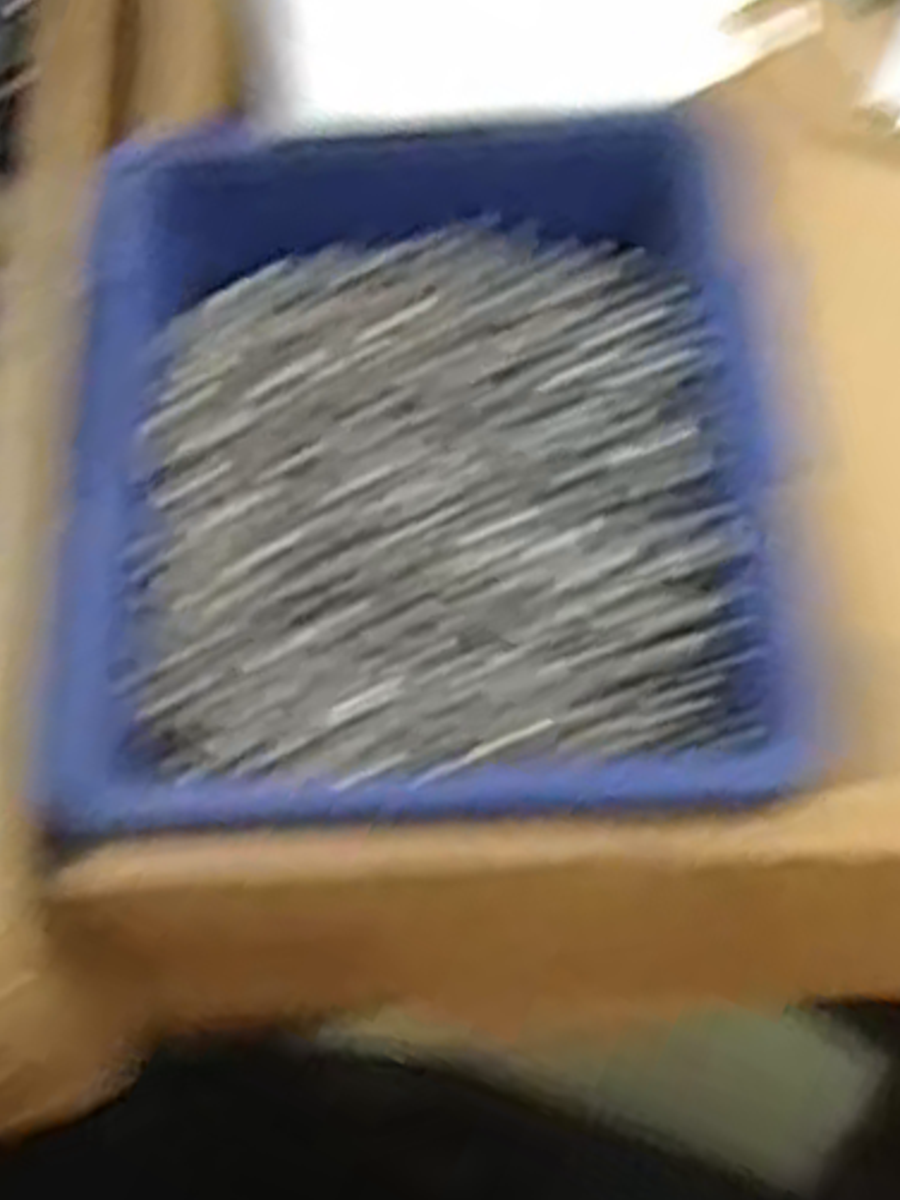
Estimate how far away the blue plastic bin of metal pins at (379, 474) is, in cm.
30.4
